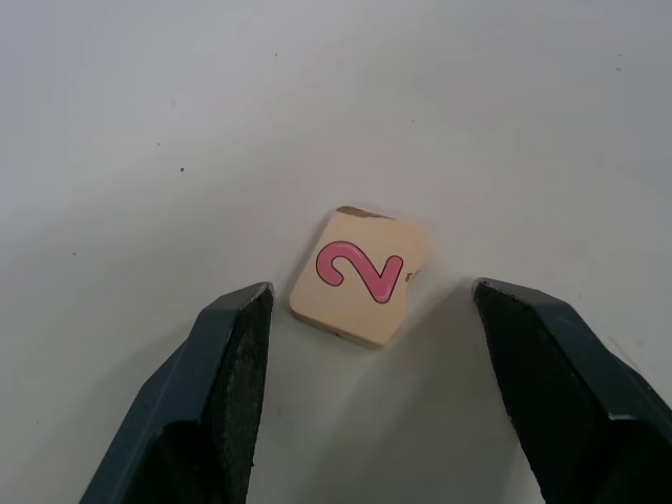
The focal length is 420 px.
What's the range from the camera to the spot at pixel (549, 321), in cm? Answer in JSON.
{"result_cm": 7.0}
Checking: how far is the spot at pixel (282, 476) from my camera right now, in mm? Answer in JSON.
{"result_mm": 83}
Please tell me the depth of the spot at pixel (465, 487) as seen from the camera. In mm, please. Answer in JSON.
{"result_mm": 81}
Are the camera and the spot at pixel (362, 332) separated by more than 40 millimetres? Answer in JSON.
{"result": true}
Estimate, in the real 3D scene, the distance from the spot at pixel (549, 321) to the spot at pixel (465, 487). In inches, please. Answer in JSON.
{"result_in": 1.5}
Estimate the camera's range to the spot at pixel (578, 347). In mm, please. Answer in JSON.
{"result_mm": 65}
